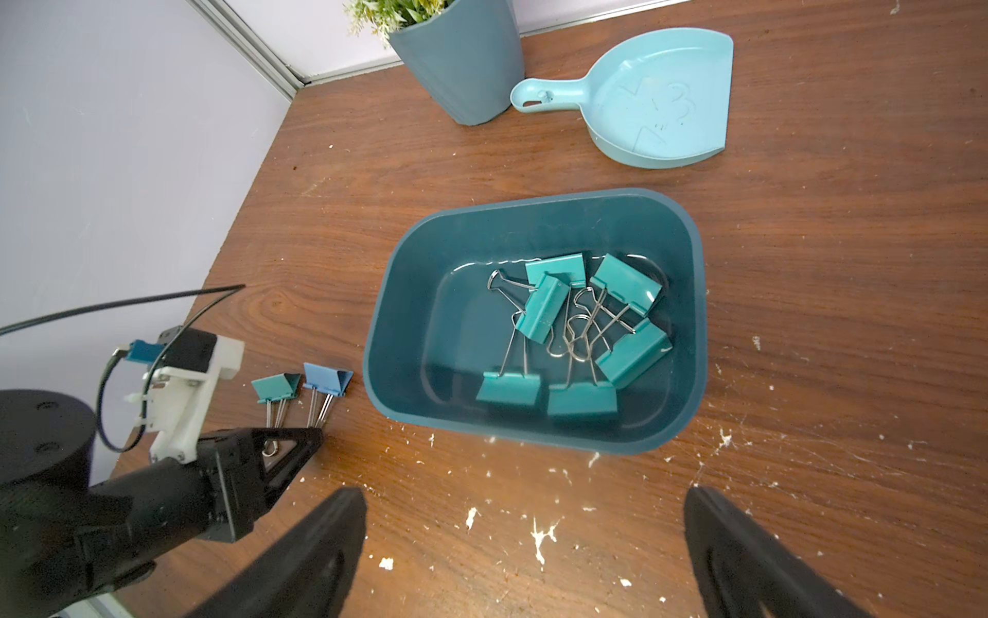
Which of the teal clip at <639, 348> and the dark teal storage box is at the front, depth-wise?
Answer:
the teal clip
